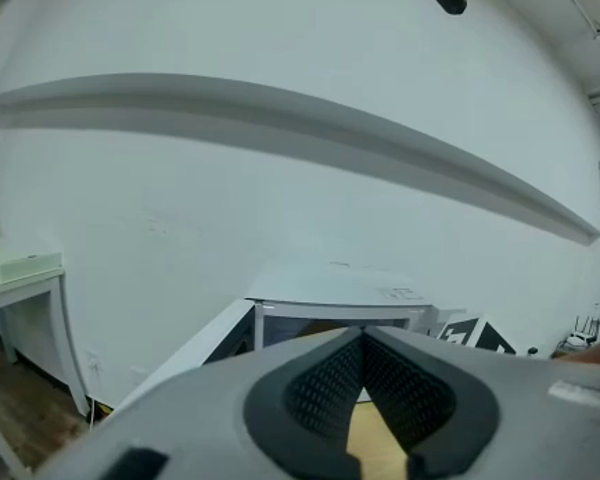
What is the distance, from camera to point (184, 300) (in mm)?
747

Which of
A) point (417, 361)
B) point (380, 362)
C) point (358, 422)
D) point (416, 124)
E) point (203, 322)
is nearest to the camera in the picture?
point (417, 361)

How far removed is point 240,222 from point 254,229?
0.175 feet

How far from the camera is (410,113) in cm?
55.8

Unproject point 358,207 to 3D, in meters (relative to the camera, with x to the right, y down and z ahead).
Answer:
(0.209, -0.120, 0.734)

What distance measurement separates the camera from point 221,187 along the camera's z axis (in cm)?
72.4

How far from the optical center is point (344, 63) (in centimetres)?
54.1

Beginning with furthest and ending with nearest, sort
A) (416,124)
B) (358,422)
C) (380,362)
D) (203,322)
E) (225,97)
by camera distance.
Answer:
1. (203,322)
2. (225,97)
3. (416,124)
4. (358,422)
5. (380,362)

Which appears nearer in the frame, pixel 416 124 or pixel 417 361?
pixel 417 361

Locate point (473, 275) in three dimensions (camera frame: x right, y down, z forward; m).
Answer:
(0.807, 0.184, 0.769)

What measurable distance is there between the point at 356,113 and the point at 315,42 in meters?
0.292

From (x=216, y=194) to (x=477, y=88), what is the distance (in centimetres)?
114.4

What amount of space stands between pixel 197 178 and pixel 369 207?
2.058 ft

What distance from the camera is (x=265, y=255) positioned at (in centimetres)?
74.3

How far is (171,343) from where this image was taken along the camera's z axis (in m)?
0.754

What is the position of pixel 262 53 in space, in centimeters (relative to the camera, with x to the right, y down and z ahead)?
(-15.1, -57.7, 53.6)

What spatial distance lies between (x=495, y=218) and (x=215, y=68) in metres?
1.331

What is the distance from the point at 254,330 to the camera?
1.111 feet

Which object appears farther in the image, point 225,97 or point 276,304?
point 225,97

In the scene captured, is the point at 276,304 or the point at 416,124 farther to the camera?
the point at 416,124

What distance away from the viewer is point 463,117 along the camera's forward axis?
1.842ft

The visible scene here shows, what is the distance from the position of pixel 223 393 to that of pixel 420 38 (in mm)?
1089

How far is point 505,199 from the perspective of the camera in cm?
73.7
